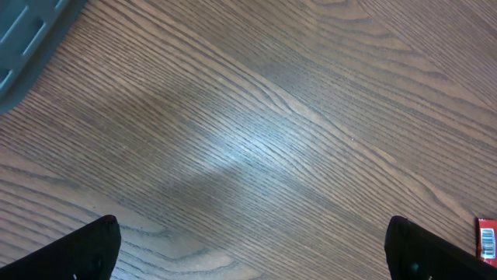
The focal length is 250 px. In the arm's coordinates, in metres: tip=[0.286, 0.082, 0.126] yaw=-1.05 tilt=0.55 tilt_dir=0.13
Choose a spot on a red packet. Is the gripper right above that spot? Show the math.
Red packet: pixel (484, 250)
Where the gripper would land: (214, 185)
Error right in the picture ≈ 0.314 m
Error up in the picture ≈ -0.080 m
Picture right, in the arm's axes = (cos(yaw), sin(yaw)) = (cos(-1.05), sin(-1.05)) = (0.498, -0.867)
Picture up, in the arm's axes = (-sin(yaw), cos(yaw)) = (0.867, 0.498)
Move = error right * picture right + error up * picture up = 0.314 * (0.498, -0.867) + (-0.080) * (0.867, 0.498) = (0.087, -0.312) m
Target = tip + move = (0.286, 0.082) + (0.087, -0.312) = (0.373, -0.230) m
Length of the move = sqrt(0.087^2 + (-0.312)^2) = 0.324 m
Lined up (within 0.02 m)? 0.324 >= 0.02, so no
